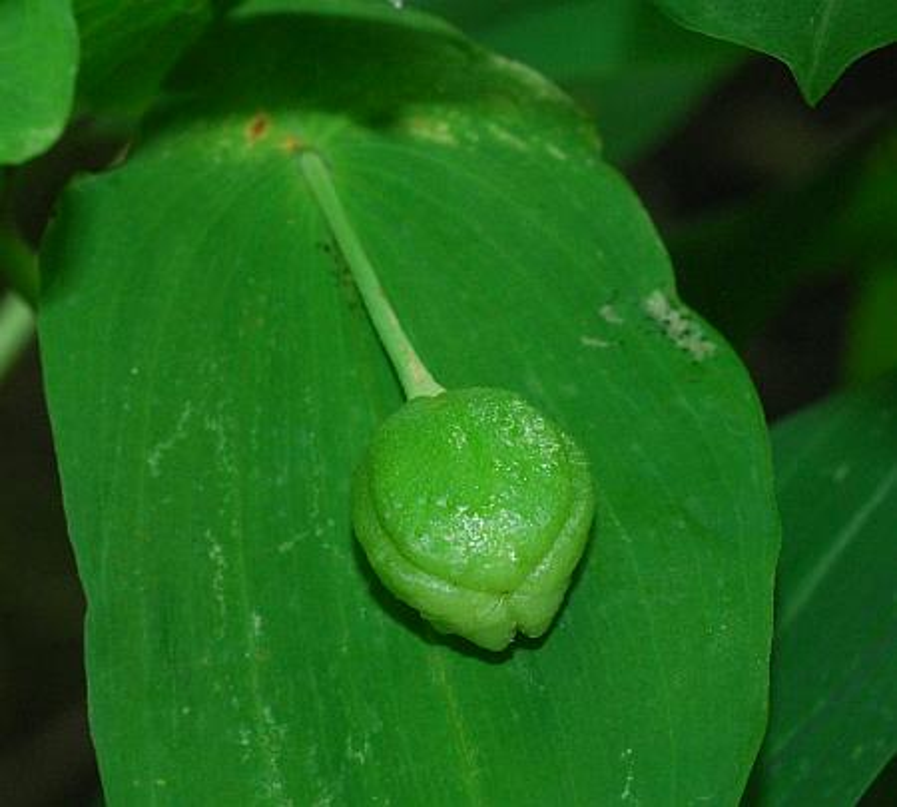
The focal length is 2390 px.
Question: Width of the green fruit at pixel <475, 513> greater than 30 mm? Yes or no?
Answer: no

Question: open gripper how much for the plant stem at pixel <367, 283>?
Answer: approximately 1 mm

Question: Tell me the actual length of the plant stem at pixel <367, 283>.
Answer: approximately 16 mm

